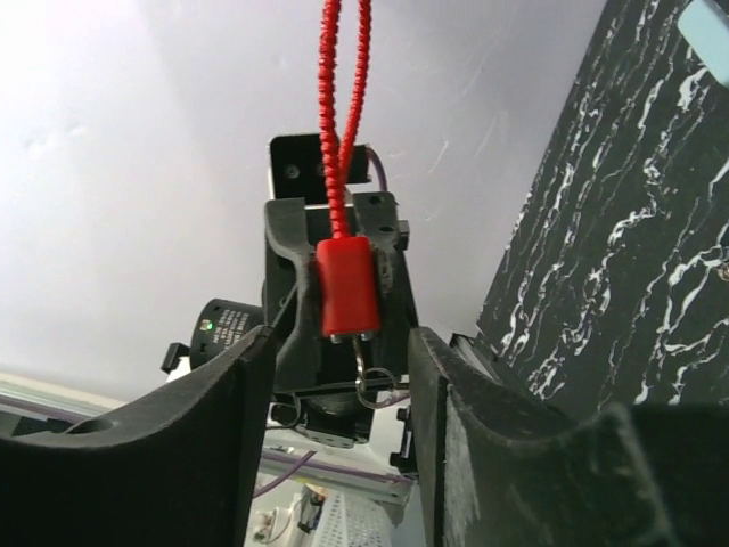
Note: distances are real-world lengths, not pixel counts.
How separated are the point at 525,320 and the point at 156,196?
564 millimetres

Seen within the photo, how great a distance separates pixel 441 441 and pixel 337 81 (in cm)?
70.8

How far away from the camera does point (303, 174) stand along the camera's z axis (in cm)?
28.8

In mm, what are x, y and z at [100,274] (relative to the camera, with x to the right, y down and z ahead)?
(-411, 1, 766)

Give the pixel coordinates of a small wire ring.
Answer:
(371,385)

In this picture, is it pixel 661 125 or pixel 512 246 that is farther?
pixel 512 246

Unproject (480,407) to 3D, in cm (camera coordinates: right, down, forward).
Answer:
(1.9, 2.2, 8.2)

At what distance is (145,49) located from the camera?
69.8 centimetres

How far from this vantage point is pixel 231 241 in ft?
2.535

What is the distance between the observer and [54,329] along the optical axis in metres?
0.780

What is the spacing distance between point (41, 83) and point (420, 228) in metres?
0.591

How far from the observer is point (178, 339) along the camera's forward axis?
31.55 inches

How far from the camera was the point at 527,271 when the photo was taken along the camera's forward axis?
2.225 ft

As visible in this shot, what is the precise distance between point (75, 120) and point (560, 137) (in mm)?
699

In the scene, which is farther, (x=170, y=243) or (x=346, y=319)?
(x=170, y=243)

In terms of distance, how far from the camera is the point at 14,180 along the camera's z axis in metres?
0.723

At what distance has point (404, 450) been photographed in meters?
0.495

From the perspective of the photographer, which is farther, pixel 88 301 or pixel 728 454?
pixel 88 301
